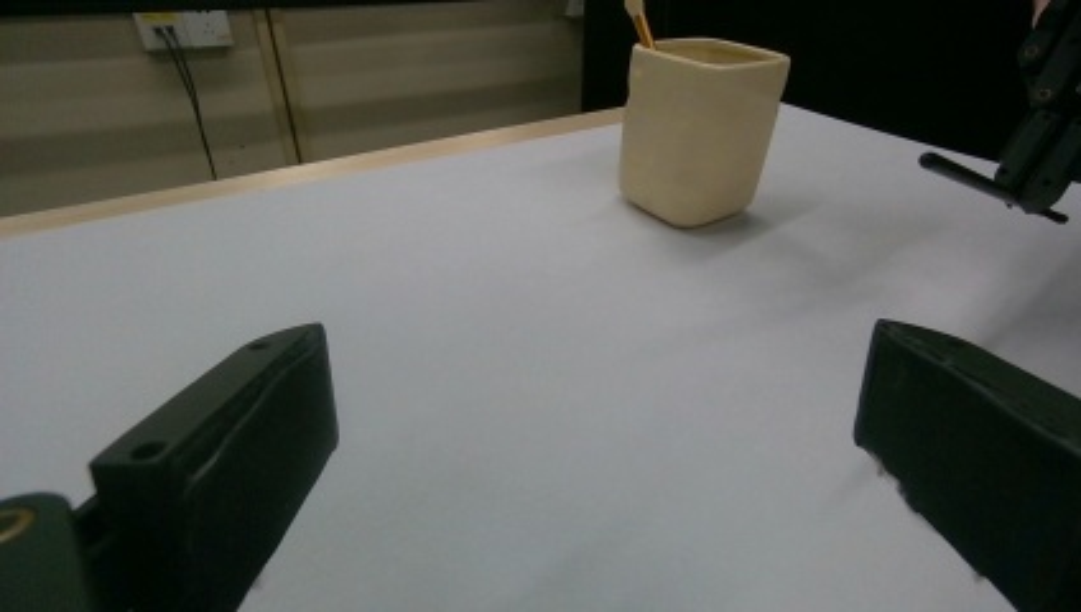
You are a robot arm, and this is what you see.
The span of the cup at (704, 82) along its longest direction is 5.6 in.
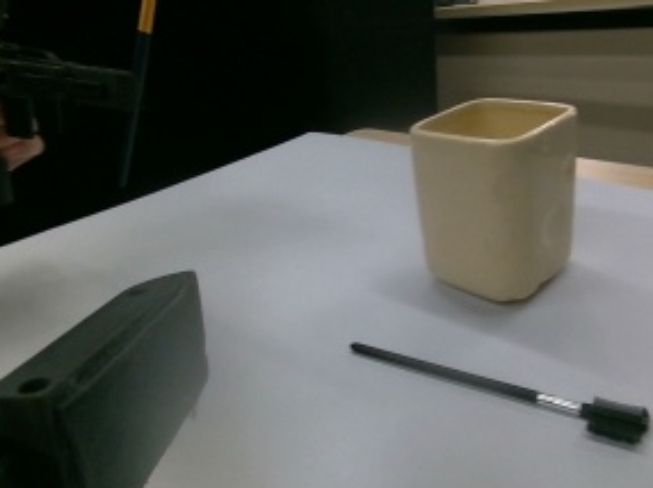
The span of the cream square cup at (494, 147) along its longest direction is 5.4 in.
